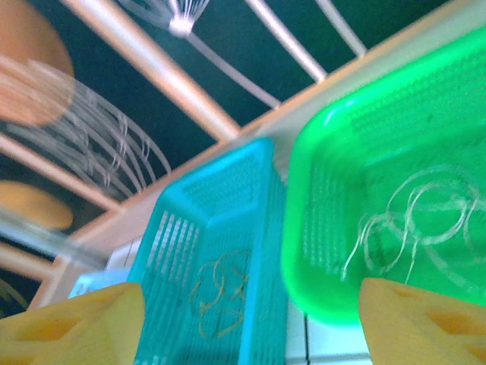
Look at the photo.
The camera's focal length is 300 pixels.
Prompt: Is the teal basket at pixel <206, 268> to your left, gripper-wise? (Y/N)
Response: Y

Prompt: How deep is the teal basket at pixel <206, 268> relative to the fingertips, in the gripper's pointing direction (centimeters)? Number only.
Response: 32.5

Prompt: Along the gripper's pointing direction, how far is the fingertip plane from the green basket at pixel <412, 125> (centimeters)? Number only.
Response: 28.1

Prompt: Give the horizontal offset in the image from the fingertips to the green basket at pixel <412, 125>. (in centimeters) Number only. Positive means right.
Response: +19.9

